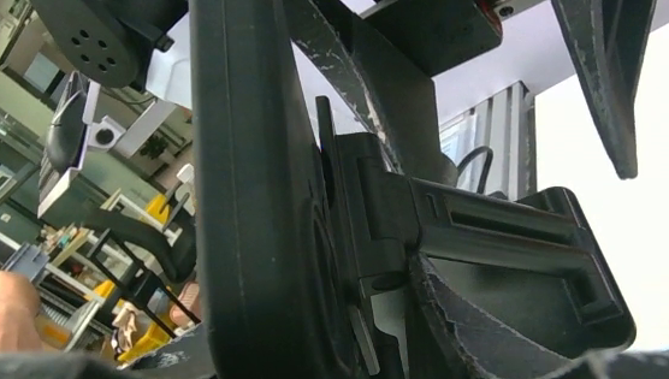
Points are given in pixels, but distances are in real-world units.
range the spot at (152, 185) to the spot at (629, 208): 501.4cm.
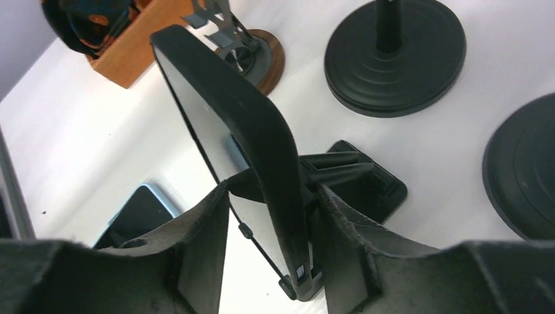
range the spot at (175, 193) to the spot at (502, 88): 29.6cm.
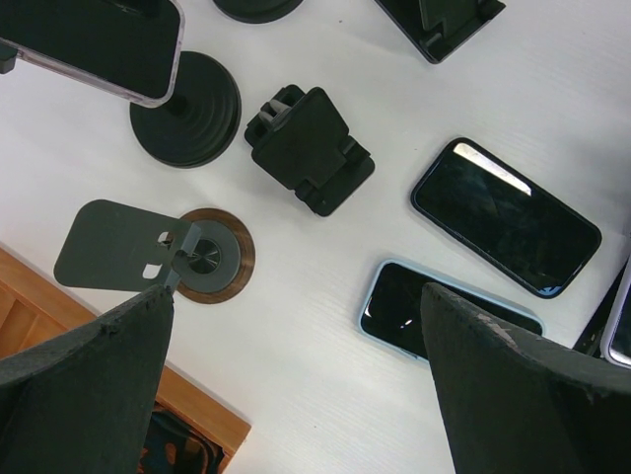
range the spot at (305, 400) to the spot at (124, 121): 33.1cm.
